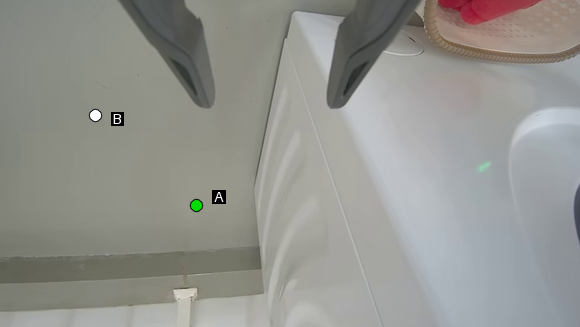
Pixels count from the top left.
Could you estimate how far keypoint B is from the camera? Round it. 50 centimetres.
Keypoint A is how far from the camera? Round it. 77 centimetres.
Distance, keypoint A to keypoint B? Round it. 35 centimetres.
